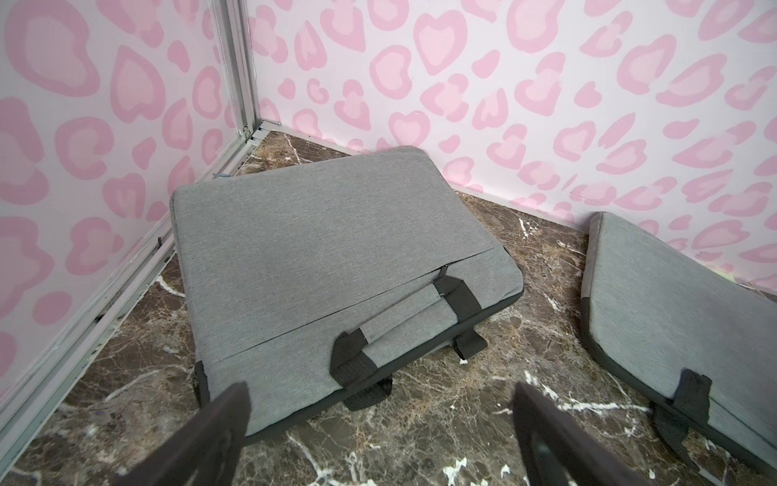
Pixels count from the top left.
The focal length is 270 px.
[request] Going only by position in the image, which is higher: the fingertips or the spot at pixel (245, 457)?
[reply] The fingertips
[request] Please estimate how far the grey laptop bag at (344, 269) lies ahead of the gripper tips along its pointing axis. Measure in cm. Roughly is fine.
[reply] 21cm
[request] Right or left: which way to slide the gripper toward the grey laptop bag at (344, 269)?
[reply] Left
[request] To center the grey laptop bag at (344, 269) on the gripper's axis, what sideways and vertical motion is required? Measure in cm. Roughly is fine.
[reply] 4cm left, 8cm down
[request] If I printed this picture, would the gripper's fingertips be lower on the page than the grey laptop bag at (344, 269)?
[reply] Yes
